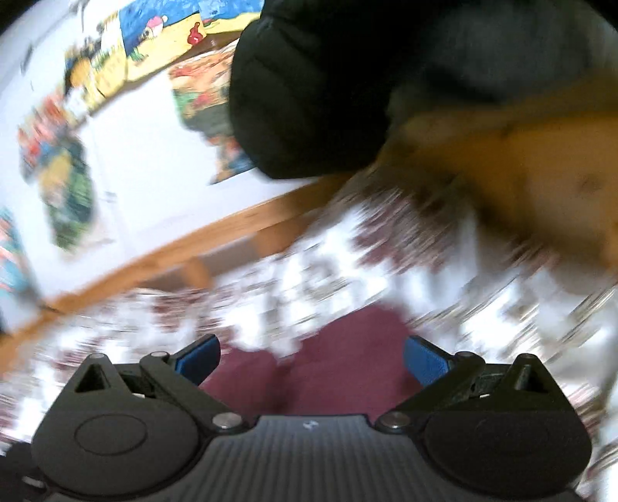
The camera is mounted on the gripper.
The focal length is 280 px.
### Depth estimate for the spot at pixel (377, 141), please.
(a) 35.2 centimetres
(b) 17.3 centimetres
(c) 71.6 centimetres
a

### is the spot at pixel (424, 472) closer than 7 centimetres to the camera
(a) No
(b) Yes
b

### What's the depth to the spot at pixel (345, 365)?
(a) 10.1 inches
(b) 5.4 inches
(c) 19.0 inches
a

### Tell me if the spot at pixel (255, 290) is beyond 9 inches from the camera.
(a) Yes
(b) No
a

